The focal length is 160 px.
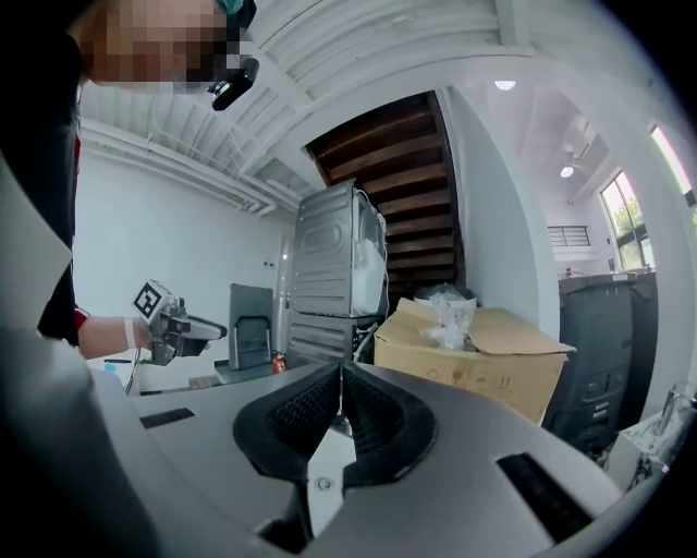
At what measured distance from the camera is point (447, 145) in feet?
3.55

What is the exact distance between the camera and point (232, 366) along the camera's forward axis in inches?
65.66

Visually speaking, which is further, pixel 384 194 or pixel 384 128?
pixel 384 194

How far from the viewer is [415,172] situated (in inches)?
54.65

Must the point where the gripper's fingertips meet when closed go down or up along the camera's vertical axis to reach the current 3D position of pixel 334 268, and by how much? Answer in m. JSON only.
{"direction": "up", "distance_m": 0.103}

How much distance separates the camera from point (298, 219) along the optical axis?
1148mm

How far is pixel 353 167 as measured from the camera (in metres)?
1.49

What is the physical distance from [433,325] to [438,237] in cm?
145.9

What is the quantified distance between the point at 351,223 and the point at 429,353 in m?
0.77

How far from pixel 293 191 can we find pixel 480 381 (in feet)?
7.78

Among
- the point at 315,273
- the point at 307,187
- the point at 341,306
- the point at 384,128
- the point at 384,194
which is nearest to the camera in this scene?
the point at 341,306

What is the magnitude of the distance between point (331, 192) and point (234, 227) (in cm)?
185.2

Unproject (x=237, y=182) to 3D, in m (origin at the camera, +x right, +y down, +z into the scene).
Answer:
(-1.363, -1.167, 1.631)

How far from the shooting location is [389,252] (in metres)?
2.13

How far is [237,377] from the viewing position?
5.068ft

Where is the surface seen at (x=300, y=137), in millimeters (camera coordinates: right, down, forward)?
(-445, -1272, 1201)

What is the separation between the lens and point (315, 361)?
0.89 m

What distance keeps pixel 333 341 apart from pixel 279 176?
2.16 meters

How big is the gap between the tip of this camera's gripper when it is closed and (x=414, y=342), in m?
0.41

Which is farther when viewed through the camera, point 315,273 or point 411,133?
point 411,133

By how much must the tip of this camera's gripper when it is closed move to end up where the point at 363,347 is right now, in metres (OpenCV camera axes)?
(0.082, 0.314, 0.718)

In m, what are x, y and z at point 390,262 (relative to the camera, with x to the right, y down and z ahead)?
(0.599, -0.221, 2.327)

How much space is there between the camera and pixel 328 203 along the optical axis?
1024mm

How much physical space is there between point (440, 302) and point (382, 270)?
0.61 meters

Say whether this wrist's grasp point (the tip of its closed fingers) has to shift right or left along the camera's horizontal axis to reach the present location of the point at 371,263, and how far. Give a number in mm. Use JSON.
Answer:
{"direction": "right", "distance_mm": 149}

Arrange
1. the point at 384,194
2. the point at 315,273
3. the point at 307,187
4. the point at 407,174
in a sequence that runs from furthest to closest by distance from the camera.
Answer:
the point at 307,187, the point at 384,194, the point at 407,174, the point at 315,273

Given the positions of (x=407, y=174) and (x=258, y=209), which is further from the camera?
(x=258, y=209)
